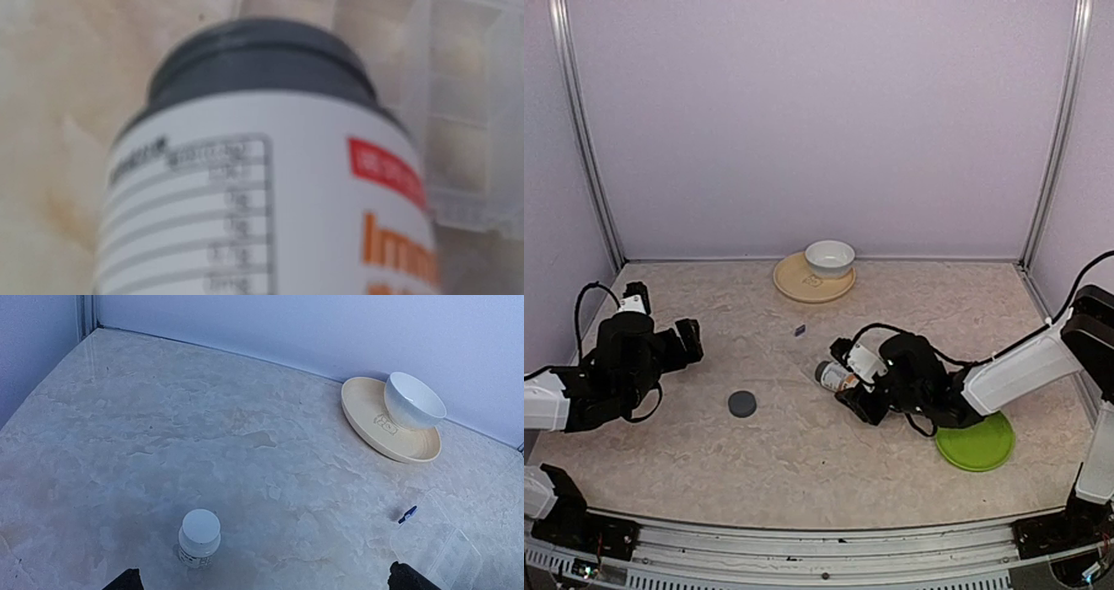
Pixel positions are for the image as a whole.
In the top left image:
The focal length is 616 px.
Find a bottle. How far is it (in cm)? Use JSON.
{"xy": [267, 233], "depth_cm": 6.9}
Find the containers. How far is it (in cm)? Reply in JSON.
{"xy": [486, 99], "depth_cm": 17.1}
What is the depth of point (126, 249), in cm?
7.6
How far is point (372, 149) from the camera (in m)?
0.081
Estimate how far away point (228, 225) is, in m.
0.070
